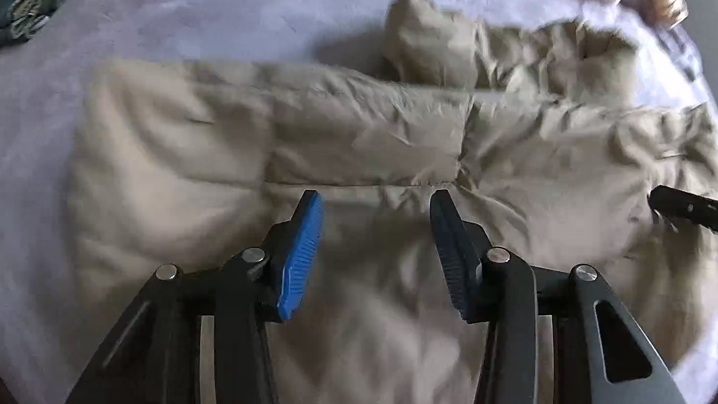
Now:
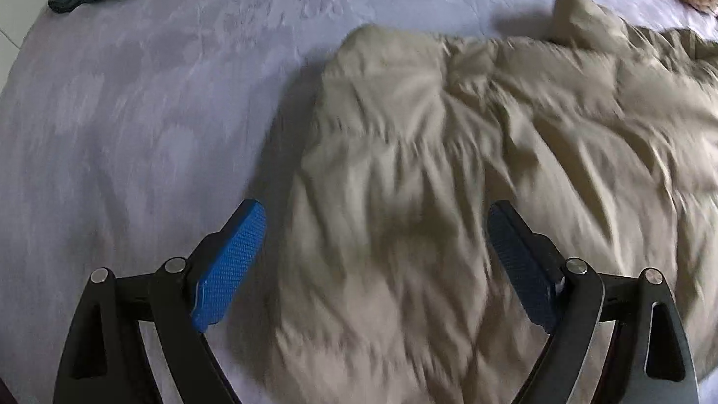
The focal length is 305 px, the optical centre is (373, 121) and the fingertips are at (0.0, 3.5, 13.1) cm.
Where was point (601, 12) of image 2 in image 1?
[444, 20]
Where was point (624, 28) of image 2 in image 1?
[481, 33]
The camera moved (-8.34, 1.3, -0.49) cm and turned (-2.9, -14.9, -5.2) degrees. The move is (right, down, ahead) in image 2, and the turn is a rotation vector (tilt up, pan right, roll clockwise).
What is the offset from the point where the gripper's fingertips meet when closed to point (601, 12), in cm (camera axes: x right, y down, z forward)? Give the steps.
Same point in image 1: (444, 20)
Lens distortion: too large to triangulate
Depth ≈ 18.3 cm
Right of the camera ≈ 18.5 cm
Down from the camera ≈ -8.8 cm
Offset = (right, down, depth) - fingertips = (18.5, -8.8, 18.3) - (0.0, 3.5, 13.1) = (18.5, -12.3, 5.2) cm
Is that point where the fingertips would close? no
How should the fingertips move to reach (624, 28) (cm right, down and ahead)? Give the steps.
Same point in image 1: (481, 33)
Lens distortion: too large to triangulate
Depth ≈ 18.5 cm
Right of the camera ≈ 21.5 cm
Down from the camera ≈ -8.0 cm
Offset = (right, down, depth) - fingertips = (21.5, -8.0, 18.5) - (0.0, 3.5, 13.1) = (21.5, -11.5, 5.4) cm
Is that point where the fingertips would close? no
